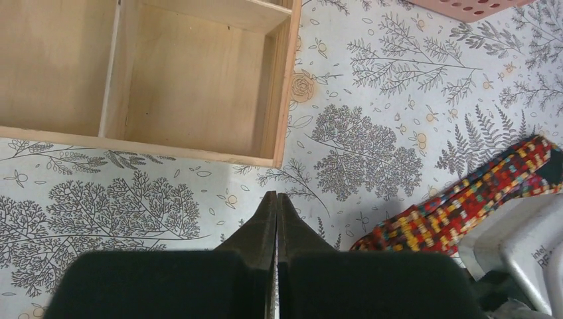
Query: Forward gap along the gripper's axis between gripper tips and the red-orange patchwork fabric necktie? A rough figure will do. Reply in plain English.
Result: Counting only the direction the gripper points, the red-orange patchwork fabric necktie is ahead of the jaw tips by 0.12 meters.
Query: the depth at the wooden organizer at pixel <186, 99>? A rough figure will do. Reply in plain English.
Result: In camera coordinates, the wooden organizer at pixel <186, 99> has a depth of 0.22 meters.
Query: By how much, and which way, is the wooden organizer at pixel <186, 99> off to the side of the gripper? A rough figure will do. Reply in plain English.
Result: Taken left-right from the claw, the wooden organizer at pixel <186, 99> is located 0.07 meters left.
Query: what's the side-to-side gap from the fingers to the red-orange patchwork fabric necktie
A rough figure will do. Reply in plain English.
Result: The horizontal offset in the image from the tool tip to the red-orange patchwork fabric necktie is 0.28 meters right.
